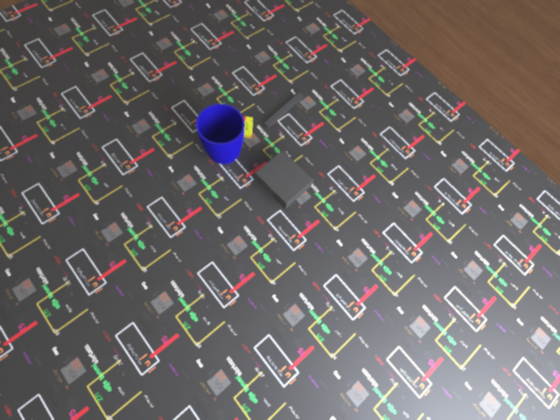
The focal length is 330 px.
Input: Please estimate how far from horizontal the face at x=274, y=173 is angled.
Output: ~0 degrees
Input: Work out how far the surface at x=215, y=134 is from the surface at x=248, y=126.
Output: ~7 centimeters
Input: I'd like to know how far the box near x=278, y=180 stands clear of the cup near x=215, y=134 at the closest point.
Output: ~5 centimeters
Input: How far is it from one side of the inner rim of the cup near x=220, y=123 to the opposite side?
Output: ~8 centimeters
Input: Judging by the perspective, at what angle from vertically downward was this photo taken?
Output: ~21 degrees
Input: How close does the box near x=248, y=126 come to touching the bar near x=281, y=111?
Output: ~3 centimeters
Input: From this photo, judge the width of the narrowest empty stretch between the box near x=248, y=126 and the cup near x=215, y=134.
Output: ~1 centimeter
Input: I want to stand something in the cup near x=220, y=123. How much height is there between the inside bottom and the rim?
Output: ~8 centimeters
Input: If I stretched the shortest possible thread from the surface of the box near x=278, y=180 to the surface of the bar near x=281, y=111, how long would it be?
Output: ~7 centimeters
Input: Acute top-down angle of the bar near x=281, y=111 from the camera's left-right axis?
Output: ~49 degrees
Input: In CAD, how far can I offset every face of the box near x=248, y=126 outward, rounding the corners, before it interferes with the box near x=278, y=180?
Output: ~7 centimeters
